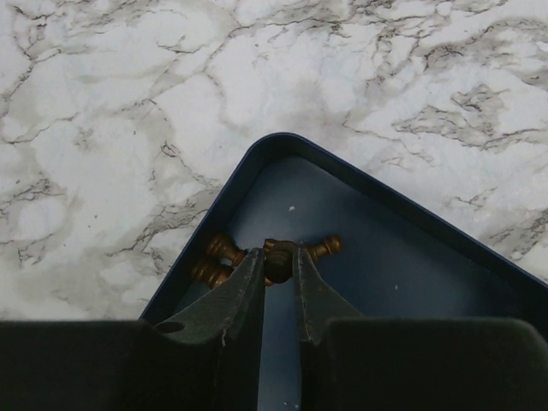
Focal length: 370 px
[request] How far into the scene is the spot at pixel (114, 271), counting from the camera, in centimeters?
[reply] Approximately 24.9 centimeters.
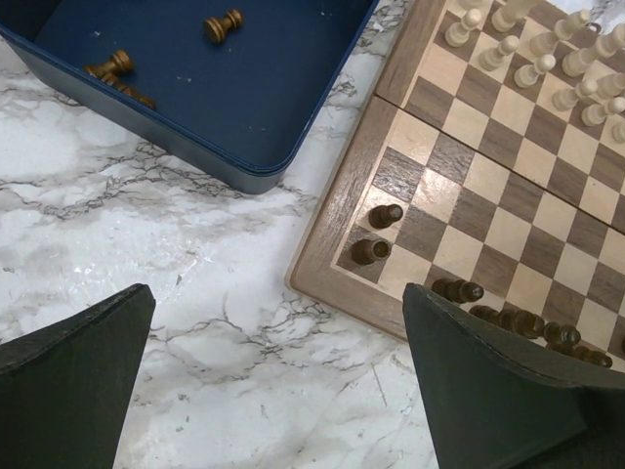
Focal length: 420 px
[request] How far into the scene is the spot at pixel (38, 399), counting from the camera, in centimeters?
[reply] Approximately 8.0 centimeters.
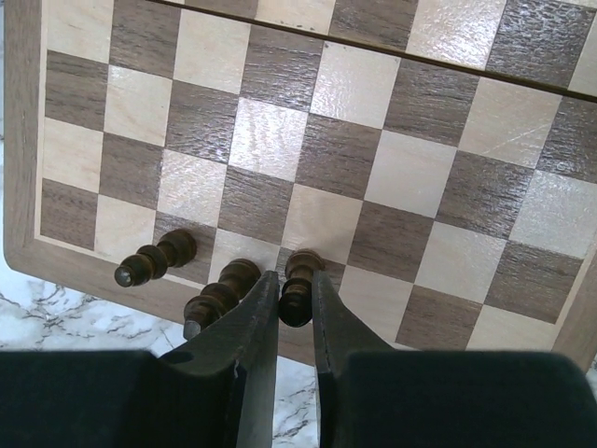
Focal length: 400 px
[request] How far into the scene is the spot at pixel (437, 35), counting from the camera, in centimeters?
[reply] Approximately 15.0 centimeters.
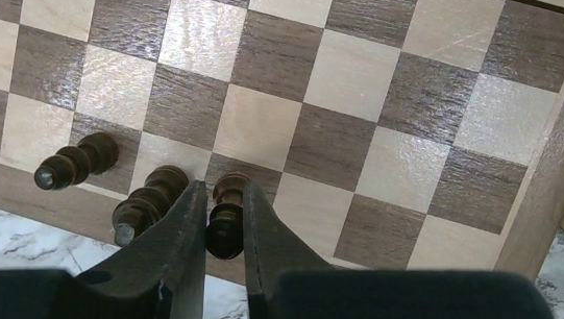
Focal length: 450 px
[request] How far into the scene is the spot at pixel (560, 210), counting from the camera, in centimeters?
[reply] Approximately 18.8 centimeters.
